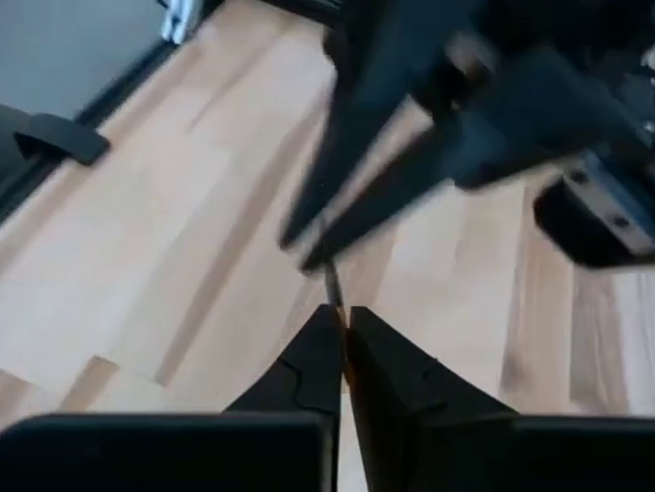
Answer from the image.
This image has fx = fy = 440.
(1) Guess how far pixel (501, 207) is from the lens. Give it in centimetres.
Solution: 35.8 cm.
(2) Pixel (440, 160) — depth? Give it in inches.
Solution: 4.4 in.
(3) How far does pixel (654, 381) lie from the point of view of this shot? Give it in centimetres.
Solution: 29.6 cm.
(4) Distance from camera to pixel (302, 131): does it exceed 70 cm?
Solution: Nope.
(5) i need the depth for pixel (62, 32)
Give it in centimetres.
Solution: 155.0 cm.
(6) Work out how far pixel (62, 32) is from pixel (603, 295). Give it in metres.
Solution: 1.877 m.
